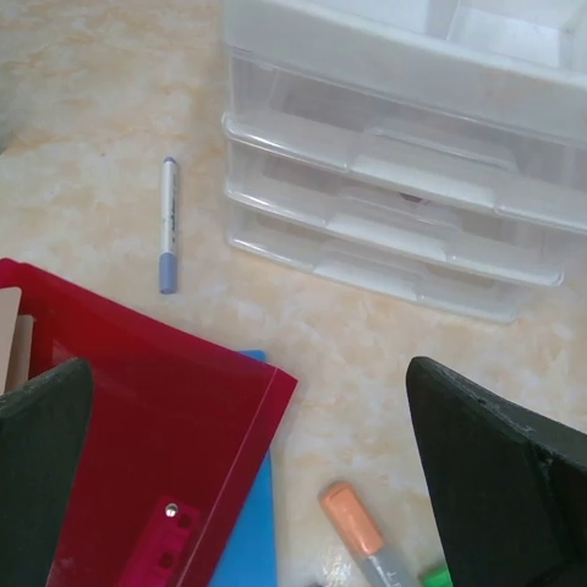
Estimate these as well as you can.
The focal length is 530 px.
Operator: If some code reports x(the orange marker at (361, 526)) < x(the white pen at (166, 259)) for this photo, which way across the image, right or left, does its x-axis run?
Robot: left
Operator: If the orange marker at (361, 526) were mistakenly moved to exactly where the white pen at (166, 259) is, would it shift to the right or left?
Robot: left
